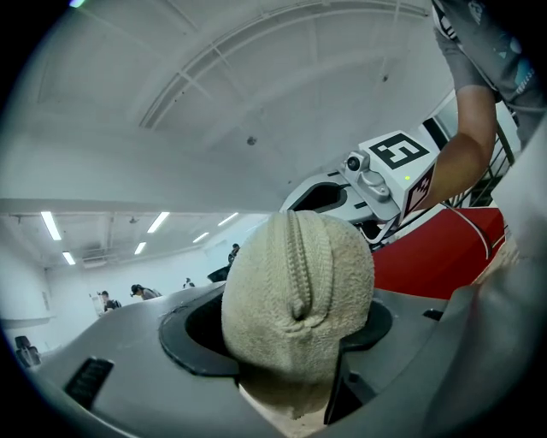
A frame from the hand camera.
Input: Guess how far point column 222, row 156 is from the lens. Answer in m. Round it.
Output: 2.9 meters
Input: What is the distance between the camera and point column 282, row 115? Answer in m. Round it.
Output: 2.6 meters
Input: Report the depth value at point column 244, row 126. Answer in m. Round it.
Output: 2.4 meters
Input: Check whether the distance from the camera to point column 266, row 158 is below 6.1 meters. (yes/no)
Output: Yes
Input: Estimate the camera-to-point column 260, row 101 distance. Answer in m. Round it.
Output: 2.0 meters
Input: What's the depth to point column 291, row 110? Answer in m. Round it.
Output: 2.6 meters
